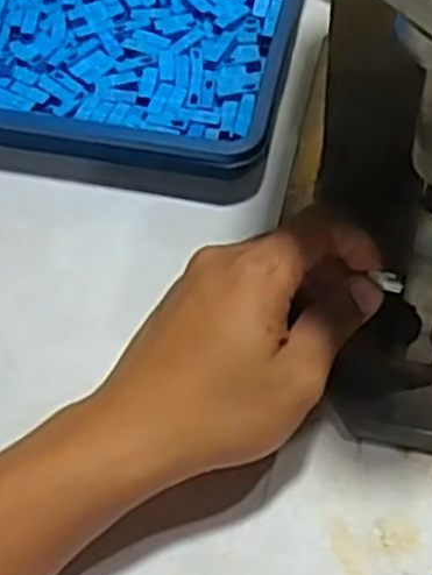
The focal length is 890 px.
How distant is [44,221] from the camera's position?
1.611 feet

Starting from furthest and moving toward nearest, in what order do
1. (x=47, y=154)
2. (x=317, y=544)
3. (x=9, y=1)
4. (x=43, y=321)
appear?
(x=9, y=1) > (x=47, y=154) > (x=43, y=321) > (x=317, y=544)

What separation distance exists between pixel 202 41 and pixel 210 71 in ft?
0.082

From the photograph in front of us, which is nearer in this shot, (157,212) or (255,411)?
(255,411)

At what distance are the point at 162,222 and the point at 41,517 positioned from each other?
201mm

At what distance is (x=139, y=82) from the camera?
0.522 meters

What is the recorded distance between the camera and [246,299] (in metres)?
0.343

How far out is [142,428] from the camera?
33.0cm

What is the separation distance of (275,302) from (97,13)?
29.4 centimetres

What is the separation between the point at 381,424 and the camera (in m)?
0.391

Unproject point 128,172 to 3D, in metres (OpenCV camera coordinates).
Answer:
(-0.049, -0.065, 0.501)

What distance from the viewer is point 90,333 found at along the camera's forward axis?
448 millimetres

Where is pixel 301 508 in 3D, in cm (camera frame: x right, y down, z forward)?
(3.7, 9.6, 38.6)

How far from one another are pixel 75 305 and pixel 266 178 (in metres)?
0.130

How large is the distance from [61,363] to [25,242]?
0.265ft

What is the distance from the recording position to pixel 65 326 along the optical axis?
0.450m

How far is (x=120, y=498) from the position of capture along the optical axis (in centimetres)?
33.0

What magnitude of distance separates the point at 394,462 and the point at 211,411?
10.8 cm

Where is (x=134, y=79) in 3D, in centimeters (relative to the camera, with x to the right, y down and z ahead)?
(-4.8, -12.3, 52.4)

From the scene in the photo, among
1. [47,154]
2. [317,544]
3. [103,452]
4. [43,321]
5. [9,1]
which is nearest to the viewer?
[103,452]

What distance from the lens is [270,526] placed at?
0.383 meters

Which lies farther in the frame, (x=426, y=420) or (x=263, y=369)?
(x=426, y=420)

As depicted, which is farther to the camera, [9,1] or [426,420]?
[9,1]
